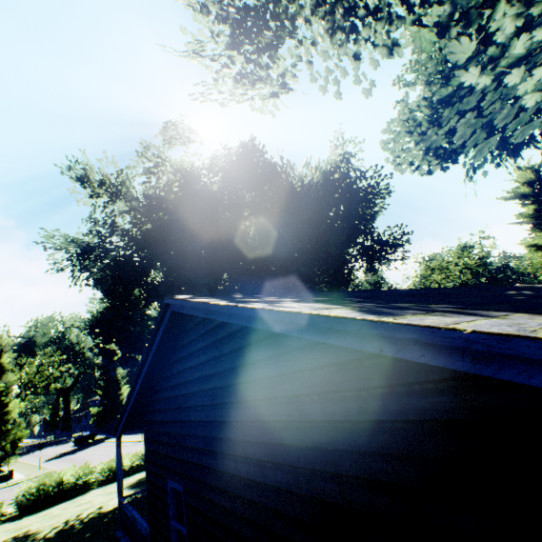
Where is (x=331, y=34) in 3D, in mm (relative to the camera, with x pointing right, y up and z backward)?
(1579, 6241, -7963)

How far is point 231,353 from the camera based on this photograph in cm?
442

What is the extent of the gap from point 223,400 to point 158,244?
1892 cm

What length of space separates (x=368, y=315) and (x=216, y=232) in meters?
21.2

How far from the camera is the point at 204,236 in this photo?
67.4 ft

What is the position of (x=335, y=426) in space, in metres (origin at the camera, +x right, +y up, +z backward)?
(0.58, -1.41, -2.79)

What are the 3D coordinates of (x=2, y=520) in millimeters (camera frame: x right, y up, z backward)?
(-14281, -13255, -16292)

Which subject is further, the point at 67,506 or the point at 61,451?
the point at 61,451

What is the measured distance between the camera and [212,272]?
2238 cm

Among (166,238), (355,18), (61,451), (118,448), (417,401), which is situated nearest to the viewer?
(417,401)

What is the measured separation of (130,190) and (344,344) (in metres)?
22.6

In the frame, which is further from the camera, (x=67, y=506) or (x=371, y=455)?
(x=67, y=506)

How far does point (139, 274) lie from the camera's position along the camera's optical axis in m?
20.7

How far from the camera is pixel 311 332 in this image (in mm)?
2316

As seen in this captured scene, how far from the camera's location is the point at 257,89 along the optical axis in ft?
35.0

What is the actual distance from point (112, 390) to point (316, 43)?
6053cm

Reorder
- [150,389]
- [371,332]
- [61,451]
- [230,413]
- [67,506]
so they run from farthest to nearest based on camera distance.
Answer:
[61,451] > [67,506] > [150,389] > [230,413] > [371,332]

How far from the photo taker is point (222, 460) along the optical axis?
181 inches

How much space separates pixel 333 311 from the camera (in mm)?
2324

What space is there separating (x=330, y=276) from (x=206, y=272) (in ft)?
38.0

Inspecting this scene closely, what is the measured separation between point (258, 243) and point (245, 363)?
2000 centimetres

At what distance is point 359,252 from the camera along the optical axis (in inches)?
934

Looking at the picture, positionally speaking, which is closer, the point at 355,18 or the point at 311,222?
the point at 355,18
